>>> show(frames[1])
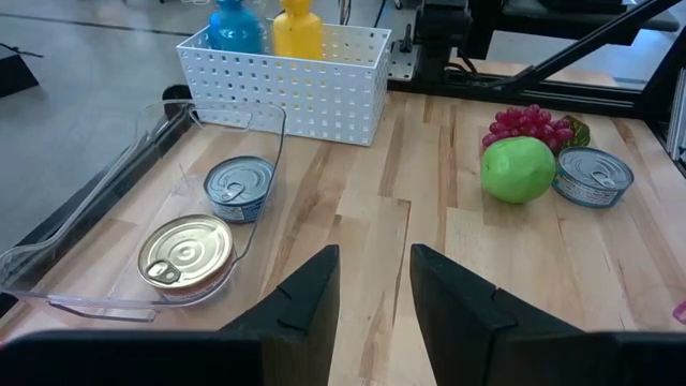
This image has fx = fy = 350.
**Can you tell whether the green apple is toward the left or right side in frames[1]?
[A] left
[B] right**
B

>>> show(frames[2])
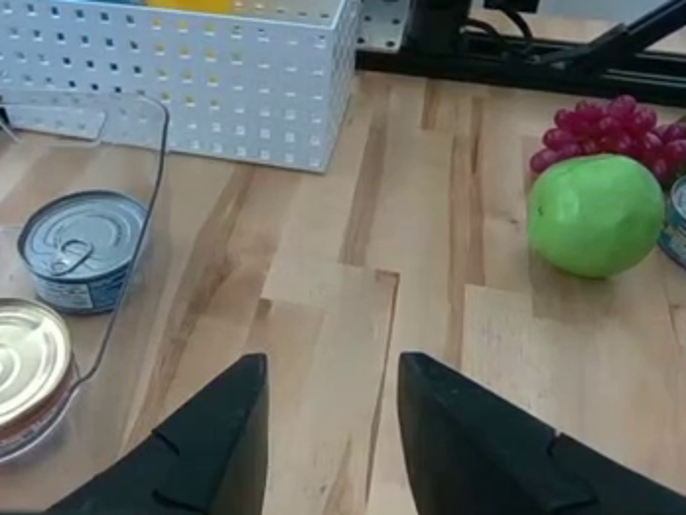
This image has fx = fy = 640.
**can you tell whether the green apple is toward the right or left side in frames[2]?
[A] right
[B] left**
A

